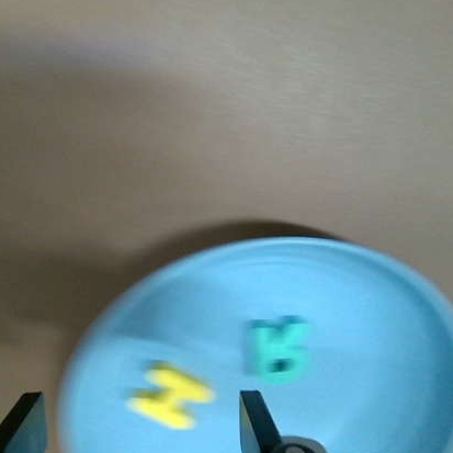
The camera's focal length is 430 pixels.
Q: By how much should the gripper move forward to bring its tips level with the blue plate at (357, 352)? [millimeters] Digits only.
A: 52
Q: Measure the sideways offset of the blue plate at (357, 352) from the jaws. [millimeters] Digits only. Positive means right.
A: 107
